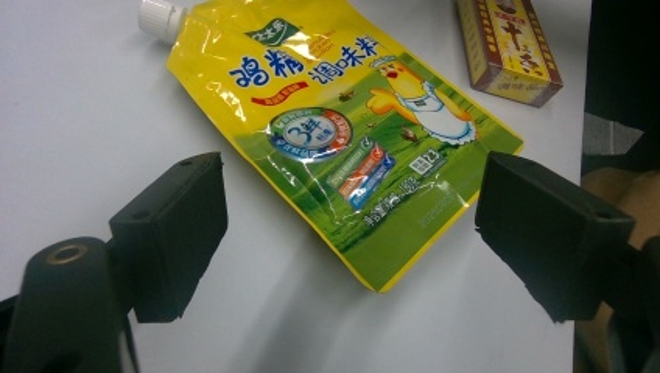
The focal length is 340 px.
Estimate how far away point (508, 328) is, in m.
0.156
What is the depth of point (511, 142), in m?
0.195
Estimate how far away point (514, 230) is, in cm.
8.5
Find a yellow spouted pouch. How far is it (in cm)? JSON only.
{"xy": [368, 140], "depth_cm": 16.7}
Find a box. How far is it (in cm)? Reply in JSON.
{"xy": [514, 73], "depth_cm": 23.4}
